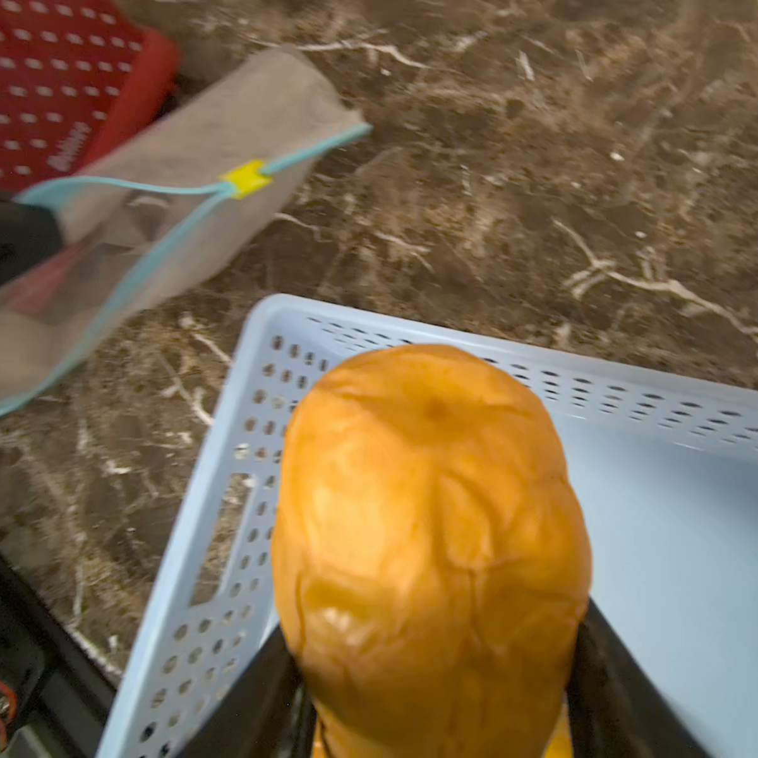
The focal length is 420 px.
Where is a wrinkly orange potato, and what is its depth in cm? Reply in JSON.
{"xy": [433, 548], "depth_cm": 6.4}
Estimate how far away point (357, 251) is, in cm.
32.4
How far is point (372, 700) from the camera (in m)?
0.065
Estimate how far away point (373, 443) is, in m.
0.068
